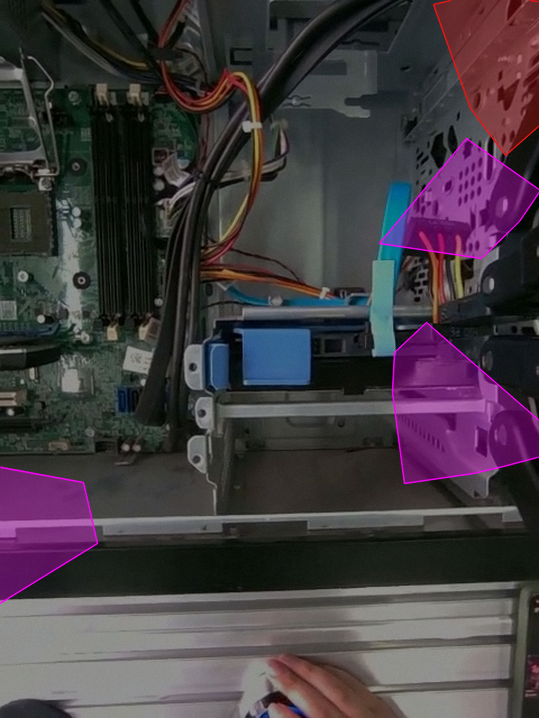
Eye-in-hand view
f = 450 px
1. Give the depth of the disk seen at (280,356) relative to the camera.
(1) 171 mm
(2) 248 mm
(1) 171 mm
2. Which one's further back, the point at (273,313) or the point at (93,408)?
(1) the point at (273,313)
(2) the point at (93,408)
(2) the point at (93,408)
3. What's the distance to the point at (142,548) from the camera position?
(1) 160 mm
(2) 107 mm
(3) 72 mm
(1) 160 mm
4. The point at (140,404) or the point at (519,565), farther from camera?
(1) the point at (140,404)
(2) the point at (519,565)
(1) the point at (140,404)
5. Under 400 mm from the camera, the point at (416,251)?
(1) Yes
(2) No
(1) Yes
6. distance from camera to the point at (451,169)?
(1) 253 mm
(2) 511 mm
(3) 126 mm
(1) 253 mm
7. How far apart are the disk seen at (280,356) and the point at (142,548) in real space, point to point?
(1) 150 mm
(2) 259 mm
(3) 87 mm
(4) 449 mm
(3) 87 mm
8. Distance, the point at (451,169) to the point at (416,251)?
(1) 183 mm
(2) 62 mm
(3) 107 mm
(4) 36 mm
(3) 107 mm
